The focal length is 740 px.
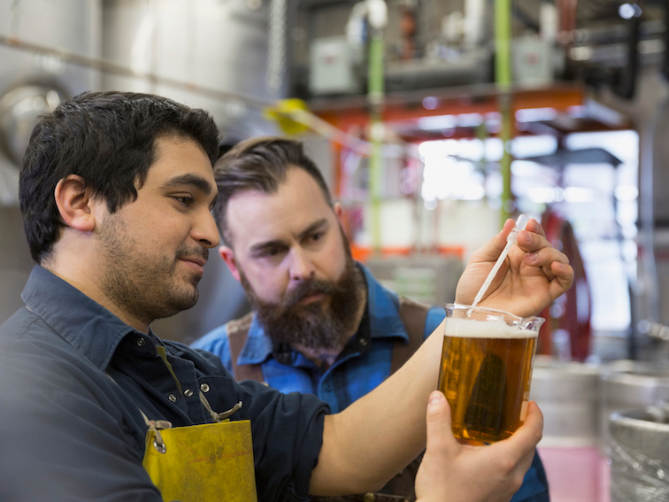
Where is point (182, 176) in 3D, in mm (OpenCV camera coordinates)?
(-208, -102, 1016)

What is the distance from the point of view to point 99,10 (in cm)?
383

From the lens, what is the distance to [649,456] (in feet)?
5.12

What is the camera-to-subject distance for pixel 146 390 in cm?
100

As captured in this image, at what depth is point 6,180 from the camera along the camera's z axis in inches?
134

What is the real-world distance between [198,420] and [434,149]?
641 centimetres

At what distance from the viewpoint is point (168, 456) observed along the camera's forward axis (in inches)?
36.7

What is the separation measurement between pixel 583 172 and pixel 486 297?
287 inches

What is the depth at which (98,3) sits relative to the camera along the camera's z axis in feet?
12.5

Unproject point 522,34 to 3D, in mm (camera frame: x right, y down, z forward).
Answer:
(1937, -2233, 7603)

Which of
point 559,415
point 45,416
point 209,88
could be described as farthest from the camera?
point 209,88

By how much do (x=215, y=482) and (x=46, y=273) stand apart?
0.36 meters

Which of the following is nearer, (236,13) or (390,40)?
(236,13)

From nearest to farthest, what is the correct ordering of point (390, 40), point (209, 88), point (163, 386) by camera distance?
point (163, 386), point (209, 88), point (390, 40)

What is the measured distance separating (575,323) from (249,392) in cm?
212

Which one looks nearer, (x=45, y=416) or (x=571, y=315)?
(x=45, y=416)

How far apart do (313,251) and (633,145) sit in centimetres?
674

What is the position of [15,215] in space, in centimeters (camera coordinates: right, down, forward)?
(-118, -13, 274)

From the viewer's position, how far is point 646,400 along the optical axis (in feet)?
7.04

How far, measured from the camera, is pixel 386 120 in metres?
6.22

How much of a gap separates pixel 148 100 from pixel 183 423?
1.48ft

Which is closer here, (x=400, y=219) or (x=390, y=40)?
(x=400, y=219)

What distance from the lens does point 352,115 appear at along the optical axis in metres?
6.34
